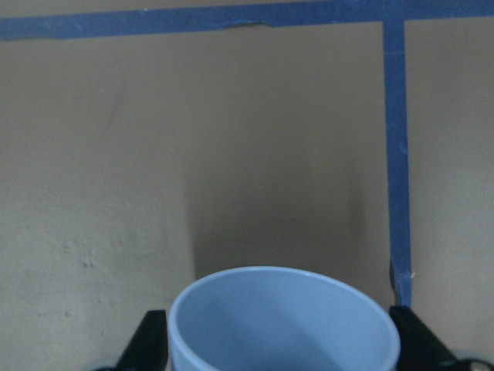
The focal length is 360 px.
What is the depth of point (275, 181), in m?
0.16
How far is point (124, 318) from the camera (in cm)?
16.6
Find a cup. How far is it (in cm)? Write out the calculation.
Pixel: (249, 318)
Edges: (169, 318), (390, 318)
Size in the image = 390 - 169 = 221 px
Actual size ≈ 8.7 cm
Distance from the camera = focal length × actual size / size in the image = 360 × 8.7 / 221 = 14.2 cm
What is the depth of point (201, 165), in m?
0.16
